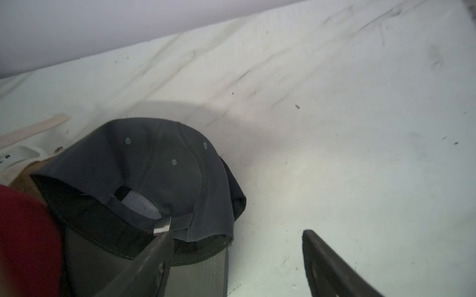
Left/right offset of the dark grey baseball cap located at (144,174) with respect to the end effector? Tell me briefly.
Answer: Something like 5 inches left.
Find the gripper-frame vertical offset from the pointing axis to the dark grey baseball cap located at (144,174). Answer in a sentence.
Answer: It's 2 inches down in the gripper's frame.
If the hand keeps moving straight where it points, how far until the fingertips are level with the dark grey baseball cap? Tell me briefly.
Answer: About 5 inches, forward only.
